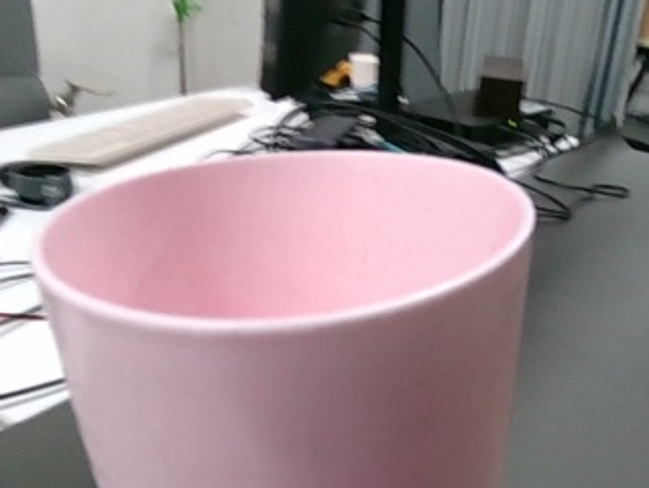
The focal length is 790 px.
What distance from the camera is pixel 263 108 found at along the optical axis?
149.5 cm

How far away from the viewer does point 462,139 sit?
3.815 ft

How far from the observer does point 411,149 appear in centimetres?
112.6

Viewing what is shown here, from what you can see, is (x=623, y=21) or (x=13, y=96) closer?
(x=623, y=21)

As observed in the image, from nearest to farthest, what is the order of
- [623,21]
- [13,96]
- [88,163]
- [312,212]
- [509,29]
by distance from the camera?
[312,212], [88,163], [623,21], [13,96], [509,29]

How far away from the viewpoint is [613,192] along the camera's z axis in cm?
114.3

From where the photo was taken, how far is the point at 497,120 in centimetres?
132.3

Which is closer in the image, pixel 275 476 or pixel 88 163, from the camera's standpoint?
pixel 275 476

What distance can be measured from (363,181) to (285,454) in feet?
0.223

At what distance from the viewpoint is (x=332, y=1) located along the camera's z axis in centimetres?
105.3

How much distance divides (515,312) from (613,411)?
1.933 ft

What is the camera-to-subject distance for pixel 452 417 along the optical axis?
93mm

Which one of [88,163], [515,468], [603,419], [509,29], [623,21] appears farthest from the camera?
[509,29]

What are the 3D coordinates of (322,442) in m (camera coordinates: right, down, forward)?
(0.000, 0.022, 0.086)

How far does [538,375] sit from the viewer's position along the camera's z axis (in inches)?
26.76

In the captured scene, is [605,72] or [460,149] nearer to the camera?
[460,149]

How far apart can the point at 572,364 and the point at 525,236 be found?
0.642 metres

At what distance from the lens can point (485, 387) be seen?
3.78 inches

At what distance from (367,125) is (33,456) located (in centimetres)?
71.7

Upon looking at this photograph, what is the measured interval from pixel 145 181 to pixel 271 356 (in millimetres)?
65

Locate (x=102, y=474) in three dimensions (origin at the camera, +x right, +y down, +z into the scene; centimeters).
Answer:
(-2.9, 3.0, 10.2)

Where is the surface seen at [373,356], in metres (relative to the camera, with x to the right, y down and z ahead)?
(0.005, 0.012, 0.083)
